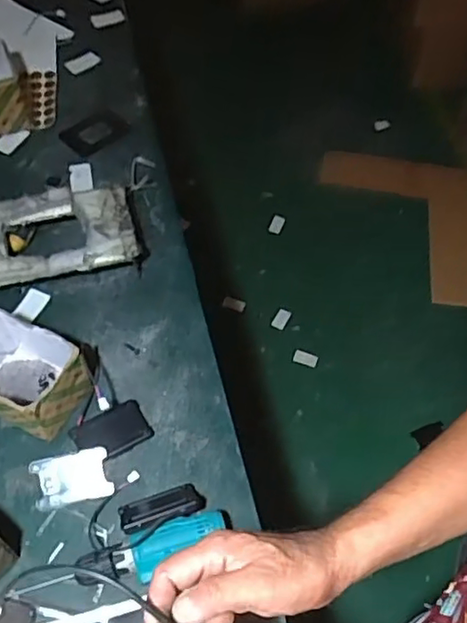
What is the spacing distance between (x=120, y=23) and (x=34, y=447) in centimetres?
89.3

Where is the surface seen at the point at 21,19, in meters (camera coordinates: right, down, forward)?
(-0.402, -0.543, 1.287)

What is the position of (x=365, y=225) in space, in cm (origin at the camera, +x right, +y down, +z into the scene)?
(44.4, -27.5, 209.9)

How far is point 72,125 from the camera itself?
45.99 inches

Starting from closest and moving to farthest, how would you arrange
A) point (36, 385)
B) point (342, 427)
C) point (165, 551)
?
point (165, 551) → point (36, 385) → point (342, 427)

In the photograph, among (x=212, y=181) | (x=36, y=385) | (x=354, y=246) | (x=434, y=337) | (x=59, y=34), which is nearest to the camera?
(x=36, y=385)

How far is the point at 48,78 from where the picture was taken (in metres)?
1.202

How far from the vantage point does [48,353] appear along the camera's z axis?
33.59 inches

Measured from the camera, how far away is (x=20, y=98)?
3.623ft

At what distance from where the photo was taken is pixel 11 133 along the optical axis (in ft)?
3.700

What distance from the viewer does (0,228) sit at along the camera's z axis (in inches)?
37.43

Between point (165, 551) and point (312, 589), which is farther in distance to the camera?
point (165, 551)

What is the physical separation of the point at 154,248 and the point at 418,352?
1033 mm

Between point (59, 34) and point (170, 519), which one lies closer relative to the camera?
point (170, 519)

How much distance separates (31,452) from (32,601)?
7.77 inches

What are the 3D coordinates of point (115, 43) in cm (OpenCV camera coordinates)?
(-22.8, -51.0, 130.4)

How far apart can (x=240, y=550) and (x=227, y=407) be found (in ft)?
1.510

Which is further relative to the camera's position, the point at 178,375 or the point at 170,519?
the point at 178,375

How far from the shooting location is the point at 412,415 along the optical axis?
1.613 m

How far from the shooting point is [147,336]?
917mm

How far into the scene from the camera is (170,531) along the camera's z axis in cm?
69.1

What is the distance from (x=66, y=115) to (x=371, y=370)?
40.56 inches

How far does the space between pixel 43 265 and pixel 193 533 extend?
1.469 feet
